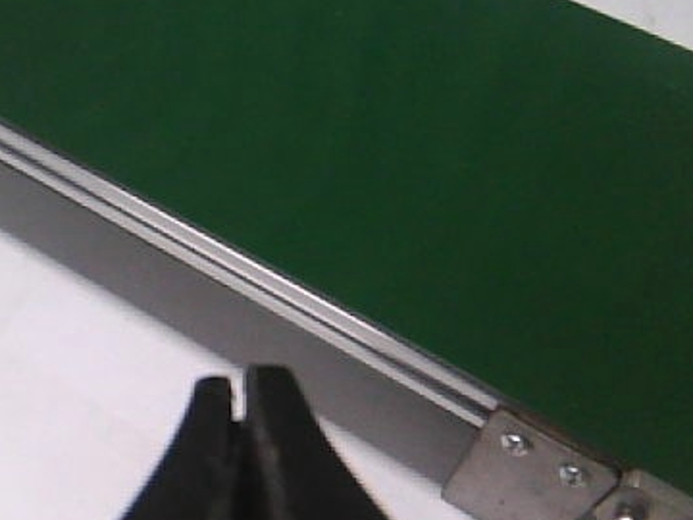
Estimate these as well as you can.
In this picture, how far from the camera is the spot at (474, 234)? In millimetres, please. 278
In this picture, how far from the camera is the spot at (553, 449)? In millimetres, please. 254
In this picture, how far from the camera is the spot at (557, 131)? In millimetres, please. 303
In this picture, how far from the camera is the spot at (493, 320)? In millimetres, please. 264
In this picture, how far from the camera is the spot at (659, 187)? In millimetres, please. 296
